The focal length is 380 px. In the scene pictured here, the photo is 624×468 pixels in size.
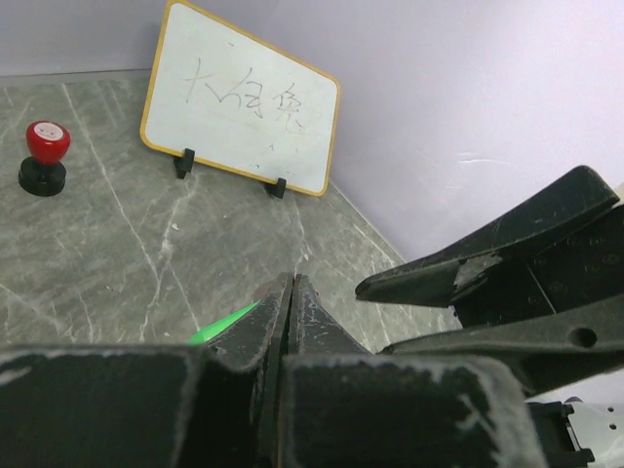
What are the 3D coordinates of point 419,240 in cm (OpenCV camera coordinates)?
(21.3, 0.7, 74.9)

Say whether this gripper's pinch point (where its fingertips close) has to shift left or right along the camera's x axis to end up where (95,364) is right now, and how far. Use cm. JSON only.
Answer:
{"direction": "left", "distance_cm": 2.0}

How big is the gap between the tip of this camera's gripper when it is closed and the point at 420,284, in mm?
64

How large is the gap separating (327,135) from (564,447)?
527mm

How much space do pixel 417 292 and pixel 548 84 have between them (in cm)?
53.1

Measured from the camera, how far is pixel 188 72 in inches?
20.41

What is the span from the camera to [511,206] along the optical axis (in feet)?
2.11

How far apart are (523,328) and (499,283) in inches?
2.15

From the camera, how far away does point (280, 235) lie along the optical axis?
567mm

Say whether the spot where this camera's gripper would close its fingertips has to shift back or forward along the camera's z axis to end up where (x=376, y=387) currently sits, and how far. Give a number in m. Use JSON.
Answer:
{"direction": "back", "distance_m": 0.117}

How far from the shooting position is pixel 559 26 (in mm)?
526

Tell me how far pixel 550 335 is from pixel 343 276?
1.460ft

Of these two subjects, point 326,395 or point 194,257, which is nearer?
point 326,395

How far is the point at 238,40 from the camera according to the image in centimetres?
55.9

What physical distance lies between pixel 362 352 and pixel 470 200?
2.167 ft

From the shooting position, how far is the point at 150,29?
58.1 centimetres

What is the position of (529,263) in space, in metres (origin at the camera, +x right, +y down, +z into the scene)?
(0.113, 0.014, 0.195)

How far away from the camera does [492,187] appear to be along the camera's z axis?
2.122ft

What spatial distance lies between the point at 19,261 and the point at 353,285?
42.1 cm

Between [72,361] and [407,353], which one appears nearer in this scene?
[72,361]

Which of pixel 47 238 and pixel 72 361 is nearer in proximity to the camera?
pixel 72 361

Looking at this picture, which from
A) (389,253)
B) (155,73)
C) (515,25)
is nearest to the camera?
(155,73)

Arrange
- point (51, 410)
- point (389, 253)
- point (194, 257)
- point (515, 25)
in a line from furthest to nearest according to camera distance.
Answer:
point (389, 253) > point (515, 25) > point (194, 257) > point (51, 410)

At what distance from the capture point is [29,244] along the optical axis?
364mm

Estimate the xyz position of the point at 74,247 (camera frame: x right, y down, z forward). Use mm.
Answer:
(-242, 11, 387)

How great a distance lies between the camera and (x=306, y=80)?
2.058ft

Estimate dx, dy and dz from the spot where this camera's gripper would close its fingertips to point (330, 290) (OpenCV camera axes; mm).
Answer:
(26, 59, 410)
